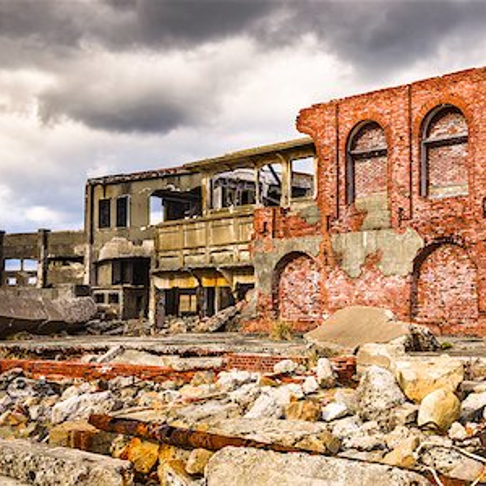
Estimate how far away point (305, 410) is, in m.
6.359
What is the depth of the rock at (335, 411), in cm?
635.2
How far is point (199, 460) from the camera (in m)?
5.527
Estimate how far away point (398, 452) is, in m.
5.035
